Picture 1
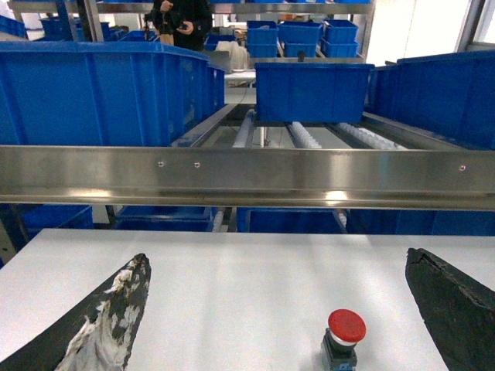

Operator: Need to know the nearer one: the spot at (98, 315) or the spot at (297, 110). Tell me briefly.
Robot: the spot at (98, 315)
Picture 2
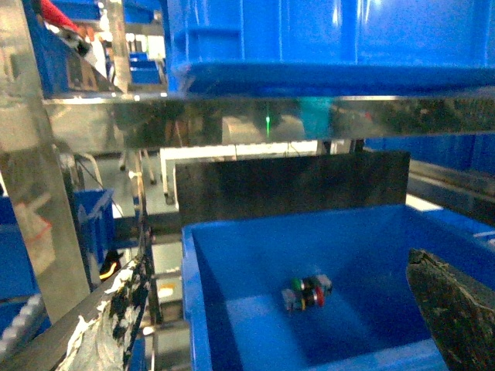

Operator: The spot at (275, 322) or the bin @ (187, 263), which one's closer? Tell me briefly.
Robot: I'd say the bin @ (187, 263).
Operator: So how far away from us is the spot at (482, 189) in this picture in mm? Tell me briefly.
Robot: Roughly 685 millimeters from the viewpoint.
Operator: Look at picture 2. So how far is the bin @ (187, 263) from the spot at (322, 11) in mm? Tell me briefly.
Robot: ~338 millimeters
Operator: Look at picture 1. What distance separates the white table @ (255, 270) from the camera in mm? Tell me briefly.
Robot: Estimated at 494 millimeters.
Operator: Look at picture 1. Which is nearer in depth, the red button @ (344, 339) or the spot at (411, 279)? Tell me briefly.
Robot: The spot at (411, 279), by the look of it.
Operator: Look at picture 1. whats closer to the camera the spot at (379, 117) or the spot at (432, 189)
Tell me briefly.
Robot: I'd say the spot at (432, 189).
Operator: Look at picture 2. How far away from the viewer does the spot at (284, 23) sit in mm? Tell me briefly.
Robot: 218 millimeters from the camera.
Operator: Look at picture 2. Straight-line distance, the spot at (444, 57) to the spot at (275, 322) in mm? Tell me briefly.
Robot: I'd say 466 millimeters.
